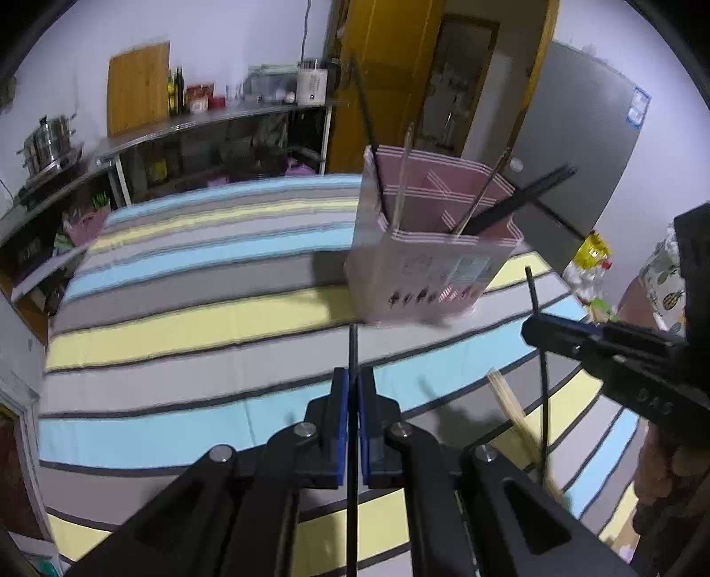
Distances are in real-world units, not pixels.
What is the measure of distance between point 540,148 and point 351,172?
3.913 feet

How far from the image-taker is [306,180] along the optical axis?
0.474 m

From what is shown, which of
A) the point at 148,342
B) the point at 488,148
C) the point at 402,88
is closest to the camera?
the point at 148,342

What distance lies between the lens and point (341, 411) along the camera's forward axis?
8.9 centimetres

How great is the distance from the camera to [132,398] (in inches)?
6.74

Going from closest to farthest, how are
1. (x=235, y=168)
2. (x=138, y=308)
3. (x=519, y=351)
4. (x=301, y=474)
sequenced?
(x=301, y=474), (x=138, y=308), (x=519, y=351), (x=235, y=168)

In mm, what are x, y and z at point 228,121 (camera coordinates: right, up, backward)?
(-654, 979, -1107)

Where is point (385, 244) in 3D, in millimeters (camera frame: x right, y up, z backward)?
(26, 45, -201)

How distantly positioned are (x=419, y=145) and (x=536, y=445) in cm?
372.5

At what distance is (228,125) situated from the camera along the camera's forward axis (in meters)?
1.115

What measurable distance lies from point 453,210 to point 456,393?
16.9 centimetres

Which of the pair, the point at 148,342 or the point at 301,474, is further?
the point at 148,342

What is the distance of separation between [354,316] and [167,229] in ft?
0.995

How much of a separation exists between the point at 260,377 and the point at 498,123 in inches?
123.22

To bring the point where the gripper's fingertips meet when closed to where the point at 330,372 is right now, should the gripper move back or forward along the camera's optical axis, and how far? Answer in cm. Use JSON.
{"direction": "forward", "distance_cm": 9.6}

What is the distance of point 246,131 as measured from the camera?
1223 millimetres

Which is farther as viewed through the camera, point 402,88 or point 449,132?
point 449,132

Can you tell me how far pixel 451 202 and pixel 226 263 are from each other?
248 mm

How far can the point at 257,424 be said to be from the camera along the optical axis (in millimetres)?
187

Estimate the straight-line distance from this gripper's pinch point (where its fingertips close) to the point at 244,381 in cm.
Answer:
12.0

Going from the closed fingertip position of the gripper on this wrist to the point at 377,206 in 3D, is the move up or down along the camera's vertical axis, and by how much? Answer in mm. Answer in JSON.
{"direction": "up", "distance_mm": 111}

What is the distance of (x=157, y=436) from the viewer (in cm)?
15.9

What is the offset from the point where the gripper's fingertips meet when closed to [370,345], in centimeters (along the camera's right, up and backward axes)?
(1.8, -0.2, -12.0)

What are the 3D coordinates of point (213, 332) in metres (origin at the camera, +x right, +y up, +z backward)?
(-0.129, -0.025, -0.231)

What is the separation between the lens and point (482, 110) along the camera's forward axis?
210.9cm

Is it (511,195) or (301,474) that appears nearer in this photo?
(301,474)

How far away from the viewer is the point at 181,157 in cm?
101.9
